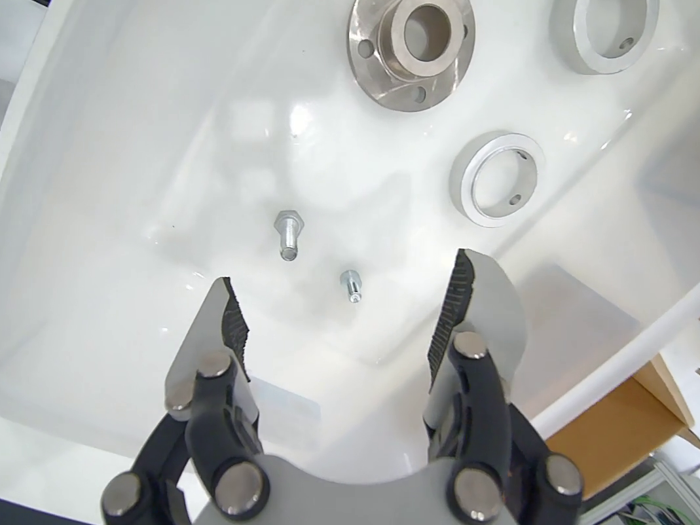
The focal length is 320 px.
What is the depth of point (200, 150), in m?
0.15
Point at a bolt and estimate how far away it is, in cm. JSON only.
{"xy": [289, 222], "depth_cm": 16.3}
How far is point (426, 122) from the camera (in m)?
0.16
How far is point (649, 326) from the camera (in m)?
0.12
